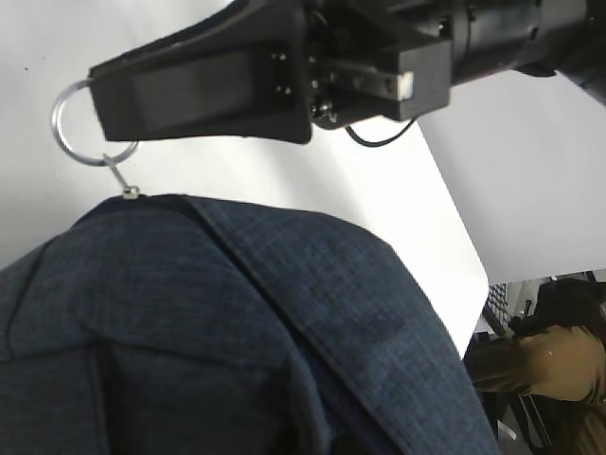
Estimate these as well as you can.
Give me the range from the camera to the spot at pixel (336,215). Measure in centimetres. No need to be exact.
Around 49 cm
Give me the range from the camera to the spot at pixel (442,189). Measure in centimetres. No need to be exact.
Around 71 cm
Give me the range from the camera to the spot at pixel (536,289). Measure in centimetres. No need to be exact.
Around 179 cm
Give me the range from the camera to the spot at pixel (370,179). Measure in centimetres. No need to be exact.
Around 56 cm
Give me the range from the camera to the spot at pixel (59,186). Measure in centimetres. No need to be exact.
Around 29 cm
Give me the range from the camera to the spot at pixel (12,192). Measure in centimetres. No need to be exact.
Around 27 cm
